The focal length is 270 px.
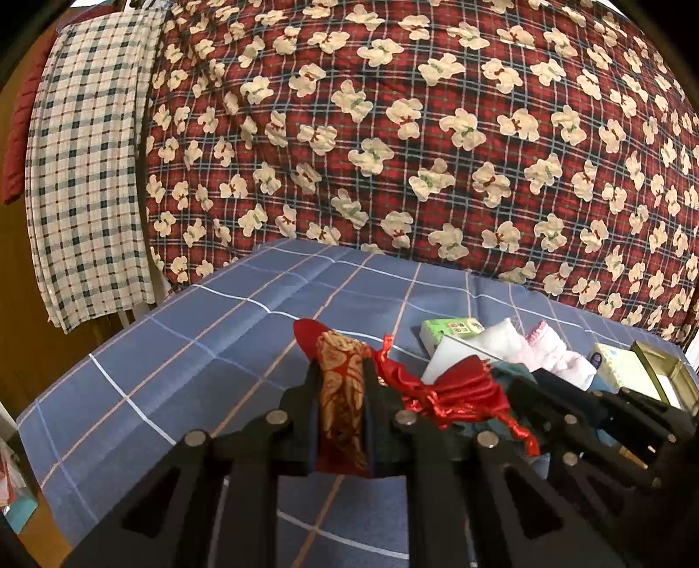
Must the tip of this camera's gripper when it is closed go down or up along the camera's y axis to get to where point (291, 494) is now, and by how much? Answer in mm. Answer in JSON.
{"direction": "down", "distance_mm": 84}

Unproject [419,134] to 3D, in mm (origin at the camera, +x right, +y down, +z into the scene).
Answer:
(124, -264, 356)

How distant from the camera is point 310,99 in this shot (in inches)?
15.02

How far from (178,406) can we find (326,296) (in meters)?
0.22

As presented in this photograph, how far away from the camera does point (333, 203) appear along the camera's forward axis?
48.7 centimetres

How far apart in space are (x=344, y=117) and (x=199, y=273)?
546 mm

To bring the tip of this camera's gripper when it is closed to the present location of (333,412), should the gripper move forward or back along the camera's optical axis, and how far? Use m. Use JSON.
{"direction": "back", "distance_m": 0.043}

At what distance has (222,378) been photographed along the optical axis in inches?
8.01

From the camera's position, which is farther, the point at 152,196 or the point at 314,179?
the point at 152,196

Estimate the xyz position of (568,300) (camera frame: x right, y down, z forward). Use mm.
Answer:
(472, 3, 410)

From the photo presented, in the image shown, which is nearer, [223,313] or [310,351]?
[310,351]

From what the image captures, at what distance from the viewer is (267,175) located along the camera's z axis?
515mm

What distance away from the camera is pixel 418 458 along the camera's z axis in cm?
6.0

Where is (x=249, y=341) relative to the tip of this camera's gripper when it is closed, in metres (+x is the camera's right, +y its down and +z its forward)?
(-0.091, 0.007, 0.119)

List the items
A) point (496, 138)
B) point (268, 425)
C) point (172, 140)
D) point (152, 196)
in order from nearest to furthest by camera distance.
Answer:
point (268, 425)
point (496, 138)
point (172, 140)
point (152, 196)

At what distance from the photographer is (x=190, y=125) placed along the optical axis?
1.603ft

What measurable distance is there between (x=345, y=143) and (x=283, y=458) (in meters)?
0.47

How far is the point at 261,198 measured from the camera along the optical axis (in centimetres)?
54.8

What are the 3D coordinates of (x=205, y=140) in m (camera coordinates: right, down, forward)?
(-0.336, -0.387, 0.508)

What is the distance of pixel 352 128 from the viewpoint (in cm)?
38.9

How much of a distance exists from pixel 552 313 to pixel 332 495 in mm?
444

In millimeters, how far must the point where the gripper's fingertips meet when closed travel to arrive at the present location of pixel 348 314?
180

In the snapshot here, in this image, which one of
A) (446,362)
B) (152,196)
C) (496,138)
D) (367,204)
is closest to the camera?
(446,362)

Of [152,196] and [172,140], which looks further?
[152,196]

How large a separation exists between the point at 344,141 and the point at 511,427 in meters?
0.46

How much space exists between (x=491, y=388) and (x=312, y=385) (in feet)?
0.24

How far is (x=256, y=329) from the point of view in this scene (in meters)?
0.27
